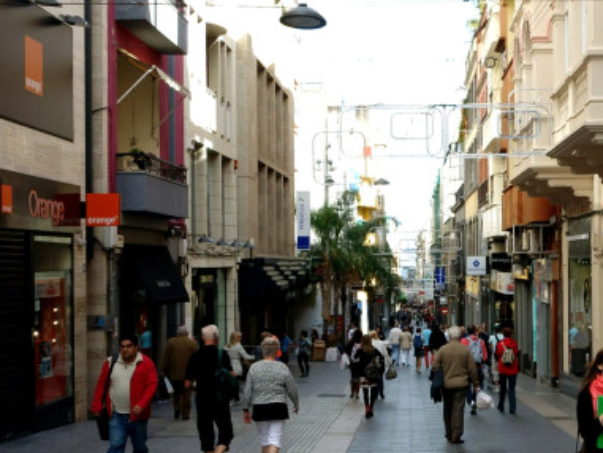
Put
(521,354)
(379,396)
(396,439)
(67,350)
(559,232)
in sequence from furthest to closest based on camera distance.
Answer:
(521,354) → (559,232) → (379,396) → (67,350) → (396,439)

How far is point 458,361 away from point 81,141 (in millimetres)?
8500

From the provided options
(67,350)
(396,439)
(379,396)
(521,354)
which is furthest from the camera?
(521,354)

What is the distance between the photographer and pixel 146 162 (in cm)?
2152

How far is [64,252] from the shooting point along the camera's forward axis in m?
18.4

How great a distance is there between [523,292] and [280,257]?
10.3 m

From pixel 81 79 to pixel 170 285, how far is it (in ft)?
17.1

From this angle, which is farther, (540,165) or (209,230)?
(209,230)

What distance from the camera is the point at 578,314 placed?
24.4 meters

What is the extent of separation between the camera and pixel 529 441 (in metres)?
15.0

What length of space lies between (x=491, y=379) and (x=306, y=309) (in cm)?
2725

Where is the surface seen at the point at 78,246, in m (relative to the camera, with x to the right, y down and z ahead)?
(-3.91, 0.36, 18.71)

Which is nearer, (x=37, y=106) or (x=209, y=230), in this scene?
(x=37, y=106)

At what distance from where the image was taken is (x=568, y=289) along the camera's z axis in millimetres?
25514

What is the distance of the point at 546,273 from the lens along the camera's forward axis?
28.5 metres

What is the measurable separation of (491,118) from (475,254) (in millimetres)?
26025

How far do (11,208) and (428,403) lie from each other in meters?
10.4

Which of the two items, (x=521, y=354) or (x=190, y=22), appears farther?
(x=521, y=354)

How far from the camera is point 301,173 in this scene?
187 ft

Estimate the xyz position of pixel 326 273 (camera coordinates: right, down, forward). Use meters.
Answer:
(1.24, 2.25, 49.40)

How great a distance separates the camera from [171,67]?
83.3ft

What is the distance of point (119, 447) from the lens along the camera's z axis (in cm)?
1108

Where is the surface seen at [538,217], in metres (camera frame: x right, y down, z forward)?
(7.14, -0.27, 30.39)
